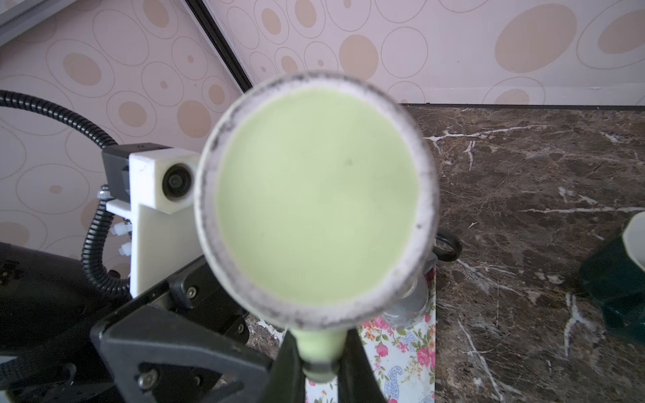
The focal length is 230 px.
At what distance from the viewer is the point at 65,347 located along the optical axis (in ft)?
0.447

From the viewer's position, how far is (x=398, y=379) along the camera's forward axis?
0.953ft

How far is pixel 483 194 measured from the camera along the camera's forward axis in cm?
38.1

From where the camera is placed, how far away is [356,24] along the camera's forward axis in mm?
504

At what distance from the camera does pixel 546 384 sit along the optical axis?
25.0 centimetres

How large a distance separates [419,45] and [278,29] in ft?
1.191

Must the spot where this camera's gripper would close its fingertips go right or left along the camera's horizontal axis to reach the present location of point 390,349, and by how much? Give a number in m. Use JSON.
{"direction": "right", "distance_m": 0.094}

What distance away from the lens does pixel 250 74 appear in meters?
0.776

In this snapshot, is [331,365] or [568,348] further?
[568,348]

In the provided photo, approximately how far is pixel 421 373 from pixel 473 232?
0.206 m

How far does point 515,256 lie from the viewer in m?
0.321

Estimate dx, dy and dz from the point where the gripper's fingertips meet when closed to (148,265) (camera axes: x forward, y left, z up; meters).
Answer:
(0.037, 0.101, 0.014)

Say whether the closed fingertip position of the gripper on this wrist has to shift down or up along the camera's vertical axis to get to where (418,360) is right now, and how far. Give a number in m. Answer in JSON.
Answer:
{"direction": "down", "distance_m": 0.147}

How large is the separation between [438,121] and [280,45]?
1.537 ft

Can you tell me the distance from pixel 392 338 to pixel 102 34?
813 mm

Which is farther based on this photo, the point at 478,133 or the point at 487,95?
the point at 487,95

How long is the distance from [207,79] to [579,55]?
0.875m

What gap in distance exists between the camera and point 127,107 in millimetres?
564

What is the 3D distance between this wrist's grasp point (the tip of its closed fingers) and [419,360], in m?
0.279

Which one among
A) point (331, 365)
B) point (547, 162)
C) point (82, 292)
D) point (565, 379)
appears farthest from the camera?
point (547, 162)

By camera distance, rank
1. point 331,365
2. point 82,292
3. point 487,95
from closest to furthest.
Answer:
point 331,365, point 82,292, point 487,95

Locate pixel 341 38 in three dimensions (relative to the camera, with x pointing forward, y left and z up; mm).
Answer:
(544, -46, 364)

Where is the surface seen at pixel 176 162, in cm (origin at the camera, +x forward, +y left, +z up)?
(12.8, 8.3, 2.0)

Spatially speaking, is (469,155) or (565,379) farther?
(469,155)

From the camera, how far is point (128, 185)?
12.1 centimetres

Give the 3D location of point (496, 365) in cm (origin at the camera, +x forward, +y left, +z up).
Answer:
(27.1, -20.9, -18.7)
